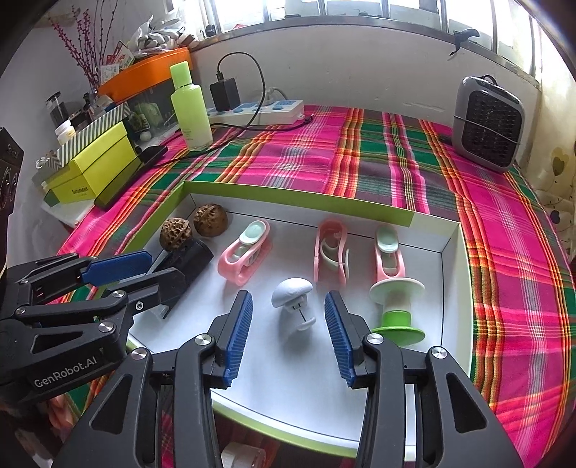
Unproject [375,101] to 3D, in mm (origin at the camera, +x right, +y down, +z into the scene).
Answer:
(209, -328, 413)

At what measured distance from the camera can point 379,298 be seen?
0.408ft

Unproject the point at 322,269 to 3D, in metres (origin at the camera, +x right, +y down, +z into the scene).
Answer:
(0.026, 0.019, 0.155)

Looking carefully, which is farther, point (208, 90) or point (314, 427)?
point (208, 90)

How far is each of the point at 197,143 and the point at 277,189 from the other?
0.779 ft

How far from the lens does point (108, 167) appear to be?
32.2cm

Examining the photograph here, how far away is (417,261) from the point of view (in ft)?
0.480

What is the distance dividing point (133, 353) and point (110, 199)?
0.320 metres

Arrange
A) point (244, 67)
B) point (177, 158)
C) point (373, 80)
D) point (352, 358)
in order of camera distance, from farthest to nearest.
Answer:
1. point (244, 67)
2. point (373, 80)
3. point (177, 158)
4. point (352, 358)

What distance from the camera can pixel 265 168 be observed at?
9.84 inches

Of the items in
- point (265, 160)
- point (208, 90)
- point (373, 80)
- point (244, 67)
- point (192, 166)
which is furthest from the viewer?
point (208, 90)

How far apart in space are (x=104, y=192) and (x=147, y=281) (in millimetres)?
326

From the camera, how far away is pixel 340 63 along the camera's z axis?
1.219 feet

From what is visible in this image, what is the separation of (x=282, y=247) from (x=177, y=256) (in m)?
0.081

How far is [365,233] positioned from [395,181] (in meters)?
0.093

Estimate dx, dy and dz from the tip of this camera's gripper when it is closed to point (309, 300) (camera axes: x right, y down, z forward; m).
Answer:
(0.014, 0.002, 0.013)

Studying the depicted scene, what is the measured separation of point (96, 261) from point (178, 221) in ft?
0.257

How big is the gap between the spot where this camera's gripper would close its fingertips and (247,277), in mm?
40

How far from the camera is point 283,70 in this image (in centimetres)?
42.3

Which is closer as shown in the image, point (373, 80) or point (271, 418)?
point (271, 418)

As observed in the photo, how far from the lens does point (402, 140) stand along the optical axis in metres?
0.275

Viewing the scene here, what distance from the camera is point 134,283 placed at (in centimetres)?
9.8

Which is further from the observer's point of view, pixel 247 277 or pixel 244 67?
pixel 244 67

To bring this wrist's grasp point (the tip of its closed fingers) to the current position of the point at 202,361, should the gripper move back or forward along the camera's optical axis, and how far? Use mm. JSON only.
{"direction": "back", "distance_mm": 63}

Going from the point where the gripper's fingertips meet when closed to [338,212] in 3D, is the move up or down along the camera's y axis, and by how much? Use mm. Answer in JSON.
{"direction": "up", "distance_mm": 58}

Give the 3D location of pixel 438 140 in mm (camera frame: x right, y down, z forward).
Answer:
(254, -168, 276)

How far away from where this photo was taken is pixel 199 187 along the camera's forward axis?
19.5 centimetres
